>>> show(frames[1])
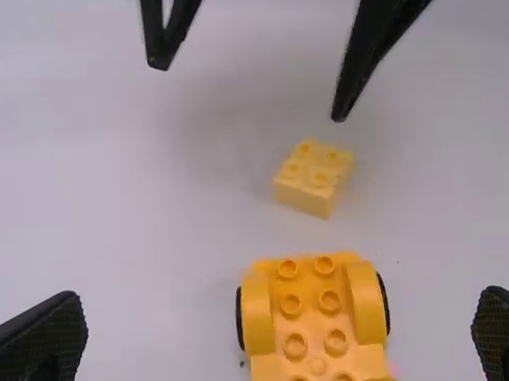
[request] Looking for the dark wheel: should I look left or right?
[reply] right
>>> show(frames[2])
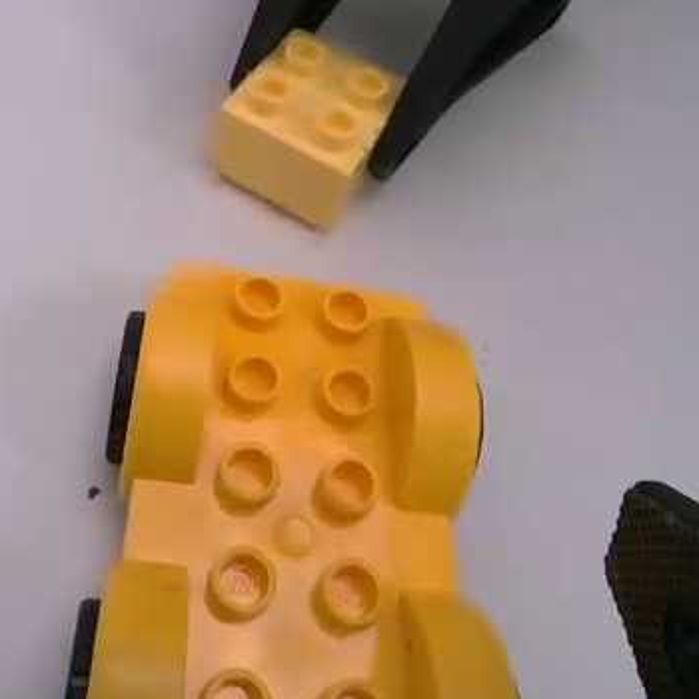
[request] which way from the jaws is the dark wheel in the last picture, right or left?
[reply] left
